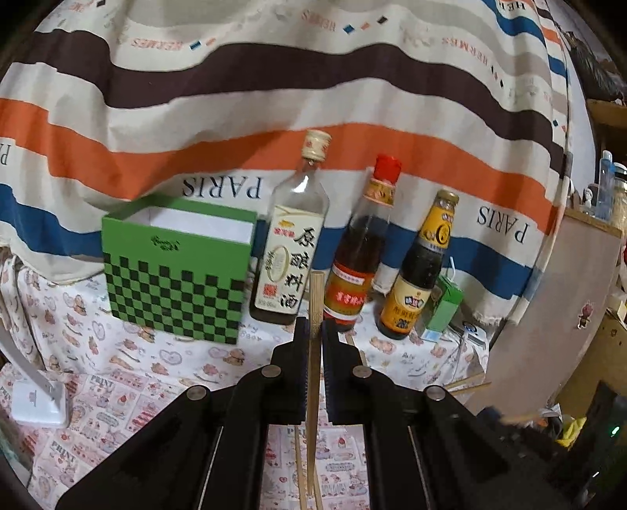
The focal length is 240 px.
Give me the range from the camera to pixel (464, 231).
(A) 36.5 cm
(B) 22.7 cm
A
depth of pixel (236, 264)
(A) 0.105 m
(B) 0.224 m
B
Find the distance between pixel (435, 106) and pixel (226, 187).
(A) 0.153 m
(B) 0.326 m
B
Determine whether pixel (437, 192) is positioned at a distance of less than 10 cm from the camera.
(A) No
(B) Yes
A
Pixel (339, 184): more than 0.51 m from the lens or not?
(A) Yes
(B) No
B
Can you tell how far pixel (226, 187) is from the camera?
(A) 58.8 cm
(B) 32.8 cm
B
